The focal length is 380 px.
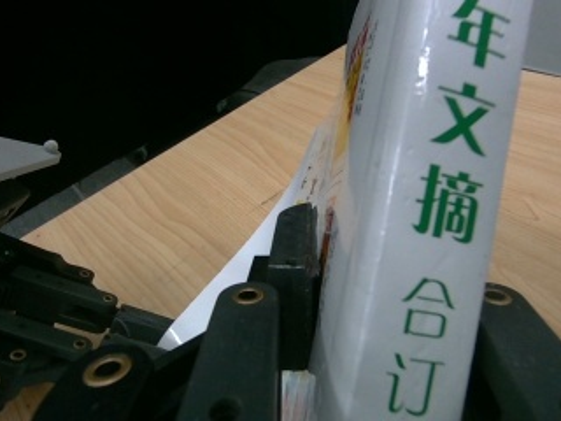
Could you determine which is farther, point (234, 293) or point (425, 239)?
point (234, 293)

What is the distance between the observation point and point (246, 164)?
13.95 inches

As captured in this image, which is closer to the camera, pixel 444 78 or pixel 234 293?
pixel 444 78

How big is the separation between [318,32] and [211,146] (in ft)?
4.51

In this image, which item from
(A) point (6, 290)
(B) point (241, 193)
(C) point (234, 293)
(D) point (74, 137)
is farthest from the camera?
(D) point (74, 137)

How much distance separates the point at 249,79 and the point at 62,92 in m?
0.71

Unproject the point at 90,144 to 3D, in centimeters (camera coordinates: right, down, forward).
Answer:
(-62.3, -21.7, 131.1)

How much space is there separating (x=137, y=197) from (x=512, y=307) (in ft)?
1.11

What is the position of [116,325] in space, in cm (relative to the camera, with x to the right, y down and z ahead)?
(-8.2, 5.8, 19.8)

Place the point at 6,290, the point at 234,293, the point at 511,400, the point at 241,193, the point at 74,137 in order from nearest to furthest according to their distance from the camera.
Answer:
the point at 511,400
the point at 234,293
the point at 6,290
the point at 241,193
the point at 74,137

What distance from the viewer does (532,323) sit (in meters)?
0.06

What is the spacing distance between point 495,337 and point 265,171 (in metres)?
0.29

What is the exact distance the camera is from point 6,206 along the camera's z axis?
193 mm

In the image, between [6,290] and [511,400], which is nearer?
[511,400]

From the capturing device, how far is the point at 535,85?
34.0cm

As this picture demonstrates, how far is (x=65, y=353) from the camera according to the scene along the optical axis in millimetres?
163

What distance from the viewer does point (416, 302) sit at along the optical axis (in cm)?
5.4

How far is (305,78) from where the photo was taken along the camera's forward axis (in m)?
0.46

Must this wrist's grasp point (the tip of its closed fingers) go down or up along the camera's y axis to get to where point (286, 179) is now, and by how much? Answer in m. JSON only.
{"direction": "up", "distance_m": 0.032}

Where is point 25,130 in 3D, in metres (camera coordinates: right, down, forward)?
(-0.734, -0.231, 1.165)

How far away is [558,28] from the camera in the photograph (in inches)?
44.49

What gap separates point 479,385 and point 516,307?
1.6 cm

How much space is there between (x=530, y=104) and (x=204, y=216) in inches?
11.95

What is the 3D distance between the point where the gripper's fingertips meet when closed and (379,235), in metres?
0.06

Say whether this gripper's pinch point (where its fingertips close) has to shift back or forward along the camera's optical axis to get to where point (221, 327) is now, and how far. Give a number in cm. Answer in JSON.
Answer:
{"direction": "back", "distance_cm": 4.6}

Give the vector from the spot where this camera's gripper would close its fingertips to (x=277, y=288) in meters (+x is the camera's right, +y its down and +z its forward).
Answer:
(-0.019, 0.009, -0.033)

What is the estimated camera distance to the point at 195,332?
20.5 centimetres
